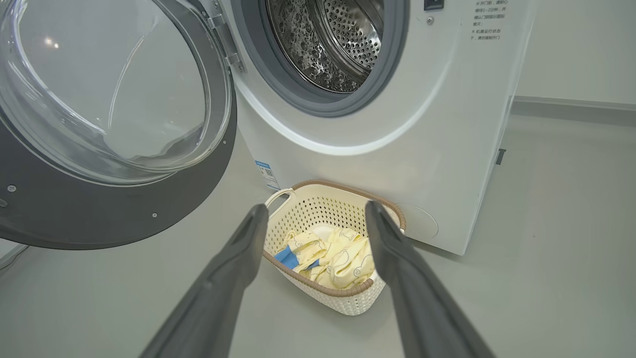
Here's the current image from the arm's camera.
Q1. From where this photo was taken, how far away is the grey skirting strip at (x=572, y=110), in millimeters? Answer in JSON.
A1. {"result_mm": 756}

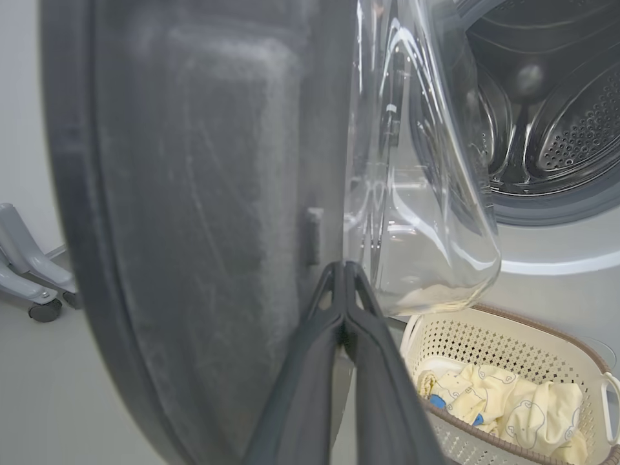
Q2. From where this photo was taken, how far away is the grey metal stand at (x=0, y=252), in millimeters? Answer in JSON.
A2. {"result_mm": 758}

